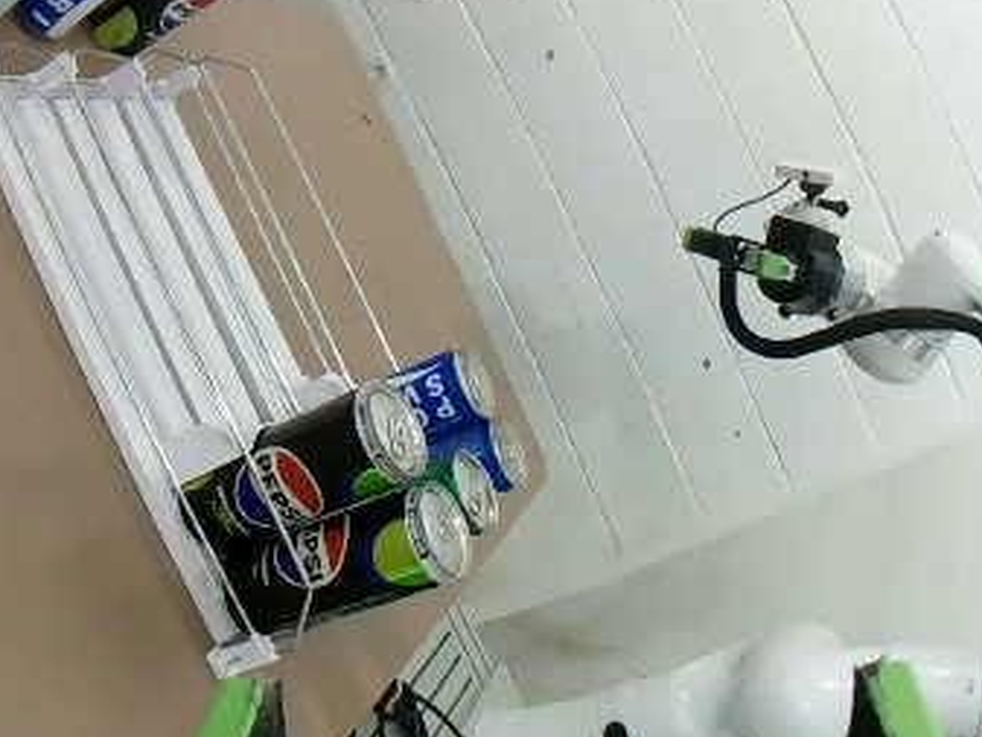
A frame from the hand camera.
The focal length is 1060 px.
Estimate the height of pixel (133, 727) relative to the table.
0.0 cm

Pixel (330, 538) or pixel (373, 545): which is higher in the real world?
Pixel (373, 545)

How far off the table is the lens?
37.9 cm

